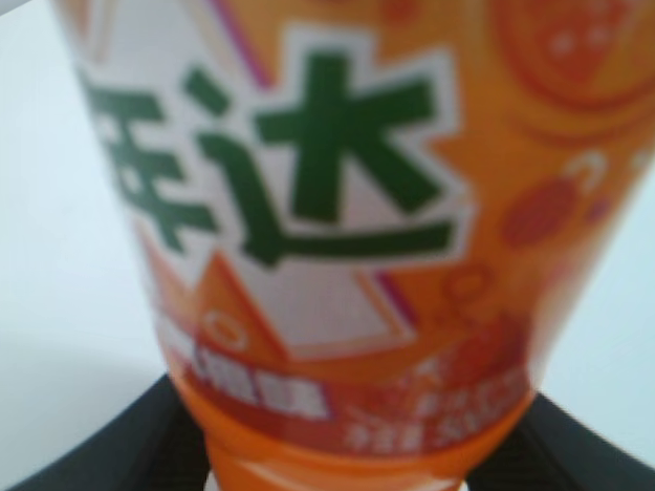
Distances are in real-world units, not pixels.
**Measure how far point (18, 381) and point (51, 147) are from each other. No need to be exact.**
Around 135 millimeters.

**Measure how far point (27, 219) and point (37, 383) are from each other. No need to be exact.**
Around 84 millimeters.

**Measure how far point (105, 374) and point (654, 325) are from each other. No need to be exact.**
Around 203 millimeters.

**Ranking point (27, 219) and point (18, 381) by distance from the camera, which comes out farther?**
Point (27, 219).

**closest to cam between point (654, 325) and point (37, 383)?**
Point (37, 383).

**What's the camera's distance to point (51, 147)? No need to be exact.**
Around 261 millimeters.

